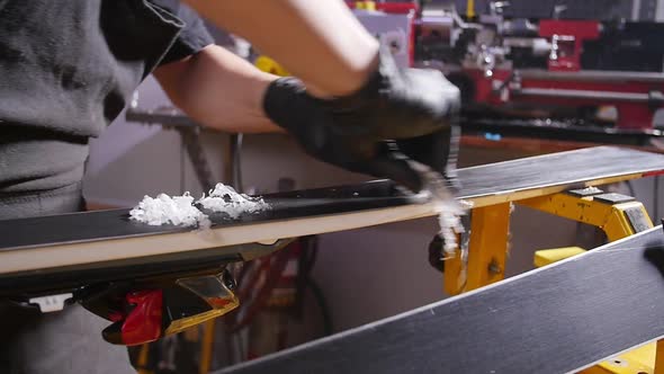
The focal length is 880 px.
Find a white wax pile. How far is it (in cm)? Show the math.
Pixel: (190, 212)
Edge pixels: (129, 213), (265, 202)
Size in the image = sqrt((265 - 129)**2 + (213 - 202)**2) = 136 px
True size ~ 16.0 cm
Depth = focal length * true size / size in the image = 880 * 16.0 / 136 = 103.5 cm
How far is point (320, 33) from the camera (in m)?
0.906
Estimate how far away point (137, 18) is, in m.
1.156
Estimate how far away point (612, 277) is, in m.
1.174
